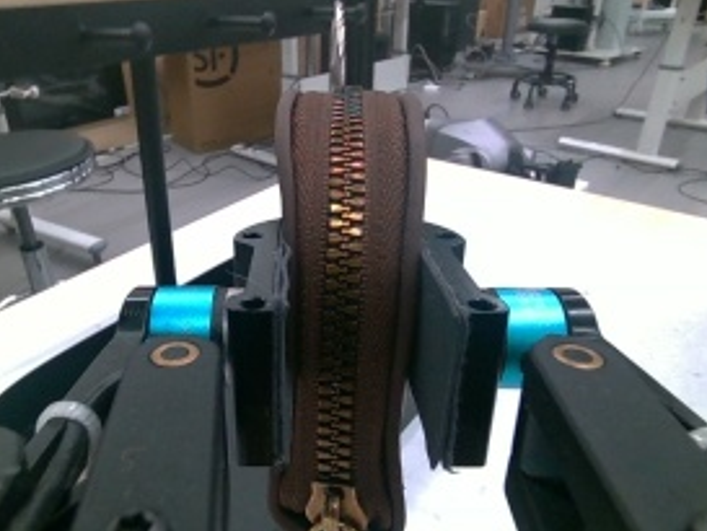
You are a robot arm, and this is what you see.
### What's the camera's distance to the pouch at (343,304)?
3.7 in

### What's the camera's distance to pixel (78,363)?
11.2 in

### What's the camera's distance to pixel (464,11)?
144.6 in

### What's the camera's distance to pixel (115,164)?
93.5 in

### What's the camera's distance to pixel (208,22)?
10.2 in

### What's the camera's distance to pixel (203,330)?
3.4 in

